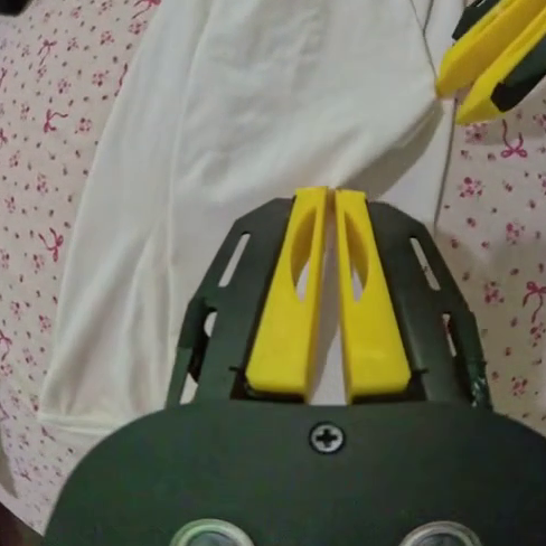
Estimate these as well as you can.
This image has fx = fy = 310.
Which sits closer to the camera, pixel (394, 384) or pixel (96, 290), in this frame?
=> pixel (394, 384)
How far from the camera would you say pixel (163, 245) is?
=> ~22.5 centimetres
What distance is pixel (505, 341) from the camera at?
=> ~19.5 centimetres
Estimate the camera's range to pixel (338, 44).
=> ~18.0 centimetres
Find the distance between pixel (527, 190) and pixel (394, 384).
=> ~21.4 centimetres
Give me the depth of pixel (179, 161).
=> ~21.7 centimetres
